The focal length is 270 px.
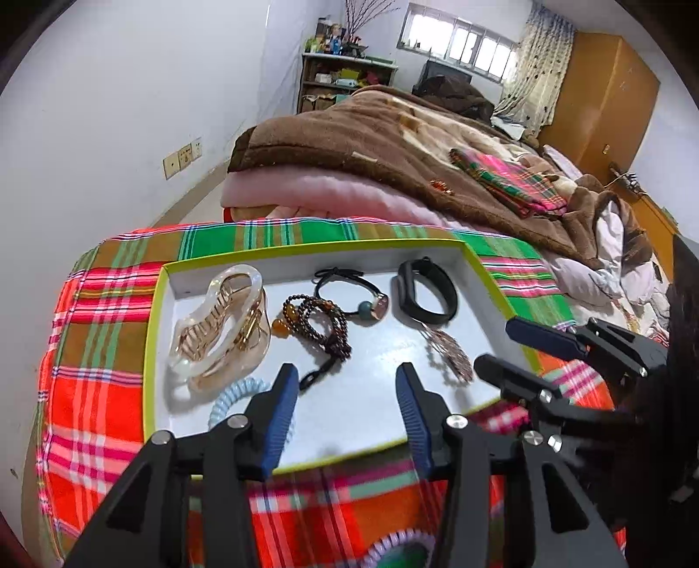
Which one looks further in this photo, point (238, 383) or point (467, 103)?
point (467, 103)

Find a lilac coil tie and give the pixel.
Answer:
(392, 543)

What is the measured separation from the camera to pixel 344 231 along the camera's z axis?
0.270m

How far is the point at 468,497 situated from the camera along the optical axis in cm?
4.5

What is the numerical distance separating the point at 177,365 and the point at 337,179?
1.103ft

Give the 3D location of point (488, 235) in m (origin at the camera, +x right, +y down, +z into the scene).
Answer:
(0.203, -0.092, 0.334)

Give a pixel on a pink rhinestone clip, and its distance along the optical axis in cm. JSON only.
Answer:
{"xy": [448, 354], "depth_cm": 20.0}

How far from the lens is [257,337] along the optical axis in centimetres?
17.0

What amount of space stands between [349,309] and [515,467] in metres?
0.170

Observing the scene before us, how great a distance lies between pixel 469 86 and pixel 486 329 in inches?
94.76

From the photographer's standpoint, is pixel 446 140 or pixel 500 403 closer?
pixel 500 403

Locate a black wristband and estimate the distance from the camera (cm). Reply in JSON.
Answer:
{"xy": [426, 297], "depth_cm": 23.6}

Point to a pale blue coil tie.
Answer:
[236,393]

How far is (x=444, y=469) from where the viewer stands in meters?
0.063

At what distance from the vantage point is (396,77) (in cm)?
173.8

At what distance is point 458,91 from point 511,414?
7.625 ft

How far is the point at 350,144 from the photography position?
39.0 cm

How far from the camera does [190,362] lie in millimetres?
130

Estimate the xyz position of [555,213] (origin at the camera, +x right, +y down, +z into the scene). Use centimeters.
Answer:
(63.8, -26.4, 60.2)

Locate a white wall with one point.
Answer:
[109, 109]

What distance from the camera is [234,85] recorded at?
0.936 m

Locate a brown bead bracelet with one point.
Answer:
[319,323]

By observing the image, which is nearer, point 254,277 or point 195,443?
point 195,443
